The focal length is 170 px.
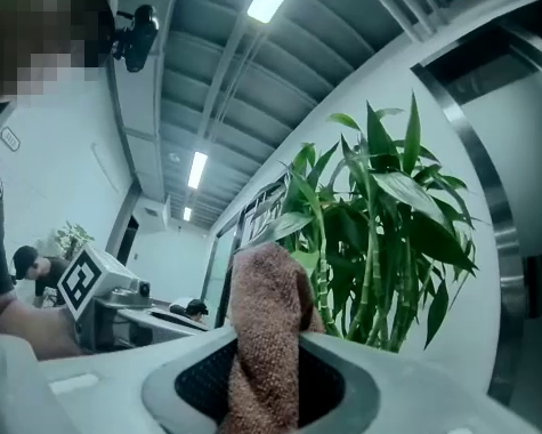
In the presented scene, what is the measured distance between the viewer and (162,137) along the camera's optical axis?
2509 mm

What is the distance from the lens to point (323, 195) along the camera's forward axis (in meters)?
0.406

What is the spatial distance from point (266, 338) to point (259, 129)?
271.0 cm

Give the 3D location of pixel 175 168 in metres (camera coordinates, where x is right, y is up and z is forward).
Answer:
(-1.945, 1.035, 3.221)

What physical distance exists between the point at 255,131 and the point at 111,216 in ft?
10.930

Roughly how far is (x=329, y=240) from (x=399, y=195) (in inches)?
7.48

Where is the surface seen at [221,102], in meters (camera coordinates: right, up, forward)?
(-0.613, 1.496, 1.997)

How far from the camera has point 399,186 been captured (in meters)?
0.227

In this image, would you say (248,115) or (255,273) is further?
(248,115)

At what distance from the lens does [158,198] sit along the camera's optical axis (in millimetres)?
3882

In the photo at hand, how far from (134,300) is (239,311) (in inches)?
6.39

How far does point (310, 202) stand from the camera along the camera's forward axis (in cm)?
39.6

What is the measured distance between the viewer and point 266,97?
196.7cm

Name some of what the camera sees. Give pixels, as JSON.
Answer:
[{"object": "brown cloth", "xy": [264, 348]}]

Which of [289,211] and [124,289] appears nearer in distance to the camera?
[124,289]

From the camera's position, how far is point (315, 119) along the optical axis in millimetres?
1823

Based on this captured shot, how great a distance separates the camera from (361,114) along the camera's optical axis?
1.160 m

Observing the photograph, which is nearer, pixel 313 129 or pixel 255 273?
pixel 255 273
